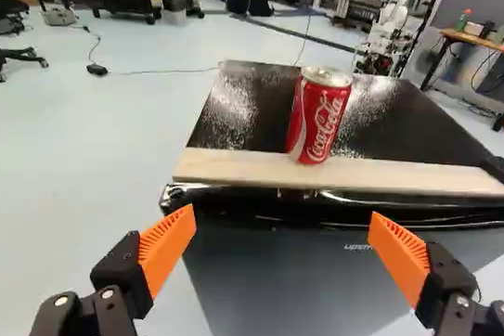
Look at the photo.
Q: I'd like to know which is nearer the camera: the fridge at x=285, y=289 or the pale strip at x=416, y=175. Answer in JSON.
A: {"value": "pale strip"}
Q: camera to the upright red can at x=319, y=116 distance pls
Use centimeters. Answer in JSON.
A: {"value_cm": 23.4}
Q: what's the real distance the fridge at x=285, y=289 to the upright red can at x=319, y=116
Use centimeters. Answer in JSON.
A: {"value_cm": 28.4}
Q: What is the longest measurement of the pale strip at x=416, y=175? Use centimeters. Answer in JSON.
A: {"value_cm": 42.7}
